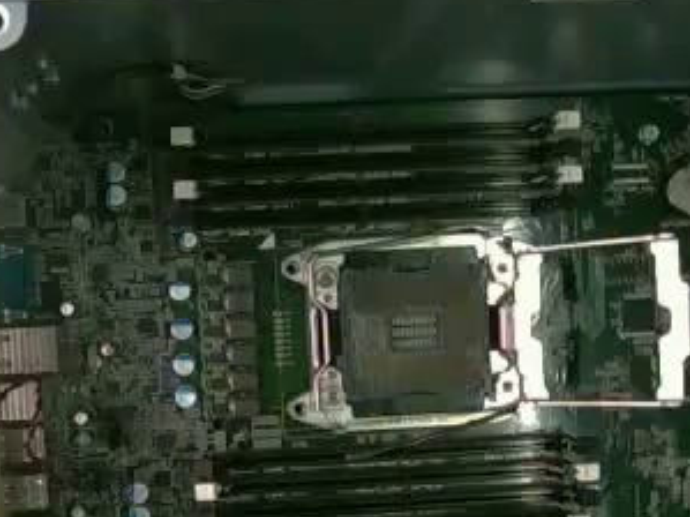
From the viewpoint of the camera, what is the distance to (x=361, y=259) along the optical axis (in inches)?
14.34

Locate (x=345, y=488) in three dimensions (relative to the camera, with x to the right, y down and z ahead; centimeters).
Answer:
(0.0, 9.1, 35.6)

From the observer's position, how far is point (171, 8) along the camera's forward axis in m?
0.228

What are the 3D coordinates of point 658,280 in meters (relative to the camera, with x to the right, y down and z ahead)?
(0.109, 0.009, 0.337)

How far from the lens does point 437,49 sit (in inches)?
12.34

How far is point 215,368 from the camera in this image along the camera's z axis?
352 millimetres

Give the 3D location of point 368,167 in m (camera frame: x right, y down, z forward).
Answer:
(0.008, -0.035, 0.367)

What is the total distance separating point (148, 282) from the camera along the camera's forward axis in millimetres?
351

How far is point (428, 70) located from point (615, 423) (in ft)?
0.521

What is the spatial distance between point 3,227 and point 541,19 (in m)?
0.203

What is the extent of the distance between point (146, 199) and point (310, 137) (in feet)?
0.225

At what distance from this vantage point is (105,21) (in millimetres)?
232

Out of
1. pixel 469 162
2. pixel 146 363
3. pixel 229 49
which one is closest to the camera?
pixel 229 49

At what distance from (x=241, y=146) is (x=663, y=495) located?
220 millimetres

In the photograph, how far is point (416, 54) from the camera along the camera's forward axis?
31.6 centimetres

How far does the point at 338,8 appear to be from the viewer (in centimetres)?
24.3

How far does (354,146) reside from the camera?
367mm

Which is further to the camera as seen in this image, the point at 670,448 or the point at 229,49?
the point at 670,448

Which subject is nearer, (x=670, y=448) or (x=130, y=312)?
(x=130, y=312)

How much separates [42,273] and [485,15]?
18.7cm

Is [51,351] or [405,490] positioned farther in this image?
[405,490]

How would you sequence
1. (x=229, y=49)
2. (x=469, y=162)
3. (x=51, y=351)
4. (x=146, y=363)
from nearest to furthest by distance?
(x=229, y=49) < (x=51, y=351) < (x=146, y=363) < (x=469, y=162)

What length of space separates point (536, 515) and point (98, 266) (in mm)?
199
